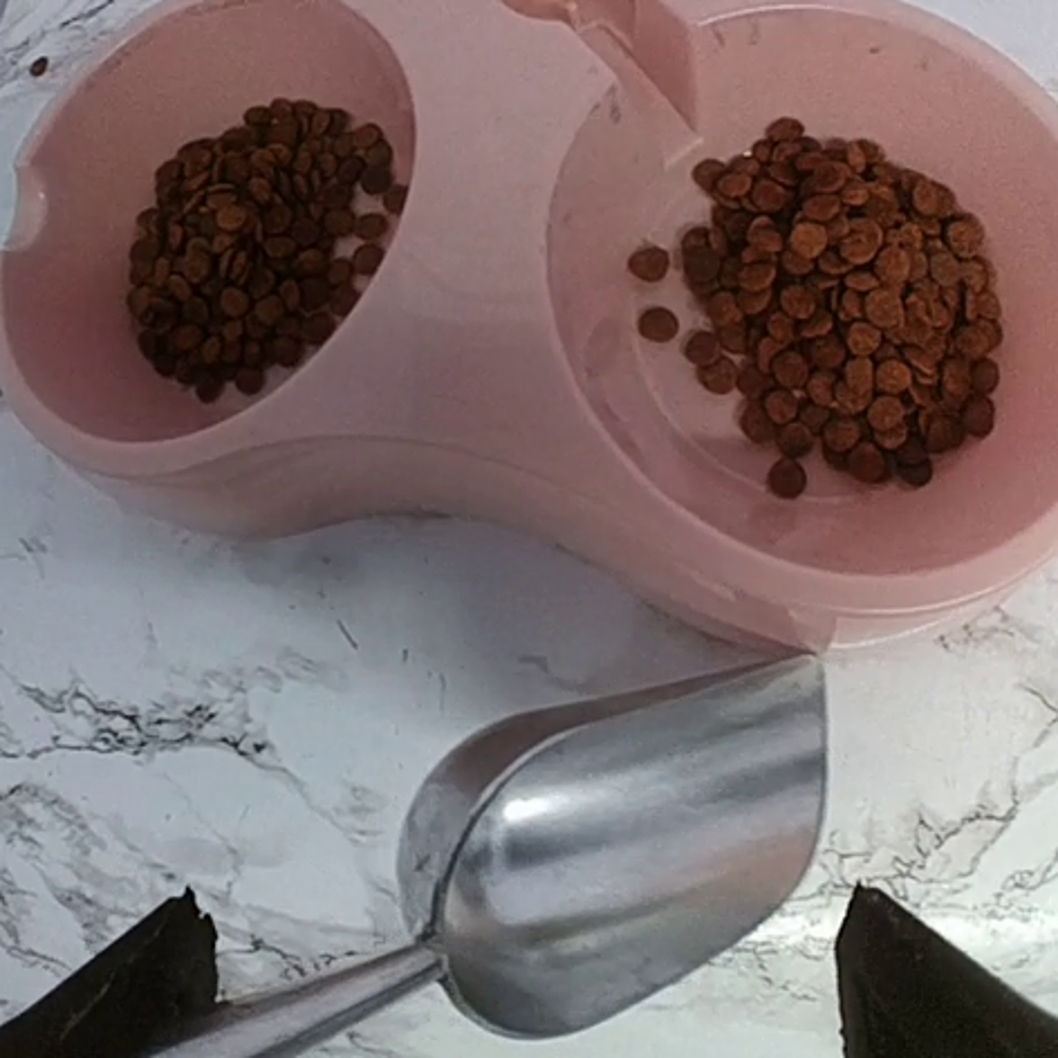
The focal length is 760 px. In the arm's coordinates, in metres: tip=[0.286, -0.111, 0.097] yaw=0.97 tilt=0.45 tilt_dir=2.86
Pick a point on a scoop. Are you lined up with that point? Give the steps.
Scoop: pixel (599, 841)
Spot straight below the gripper: (539, 896)
Offset right in the image ≈ 0.009 m
Offset up in the image ≈ 0.008 m
Image right, in the arm's axes = (cos(yaw), sin(yaw)) = (cos(0.97), sin(0.97)) = (0.565, 0.825)
Image up, in the arm's axes = (-sin(yaw), cos(yaw)) = (-0.825, 0.565)
Move = offset right × image right + offset up × image up = 0.009 × (0.565, 0.825) + 0.008 × (-0.825, 0.565) = (-0.002, 0.012) m
Target = tip + move = (0.286, -0.111) + (-0.002, 0.012) = (0.284, -0.099) m
Length of the move = √((-0.002)² + 0.012²) = 0.012 m
Lined up (within 0.02 m)? 0.012 < 0.02, so yes
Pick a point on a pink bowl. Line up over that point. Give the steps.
Pink bowl: pixel (489, 382)
Spot straight below the gripper: (539, 896)
Offset right in the image ≈ -0.011 m
Offset up in the image ≈ 0.085 m
Image right, in the arm's axes = (cos(yaw), sin(yaw)) = (cos(0.97), sin(0.97)) = (0.565, 0.825)
Image up, in the arm's axes = (-sin(yaw), cos(yaw)) = (-0.825, 0.565)
Move = offset right × image right + offset up × image up = -0.011 × (0.565, 0.825) + 0.085 × (-0.825, 0.565) = (-0.076, 0.039) m
Target = tip + move = (0.286, -0.111) + (-0.076, 0.039) = (0.210, -0.072) m
Length of the move = √((-0.076)² + 0.039²) = 0.085 m
Lined up already (within 0.02 m)? 0.085 ≥ 0.02, so no
